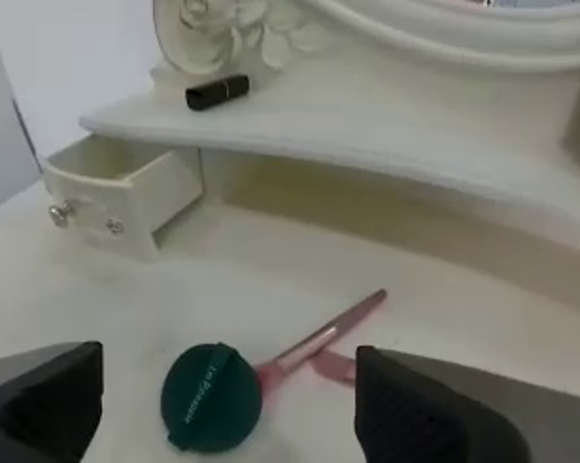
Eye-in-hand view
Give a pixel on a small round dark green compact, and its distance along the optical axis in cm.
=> 212,399, 13 cm
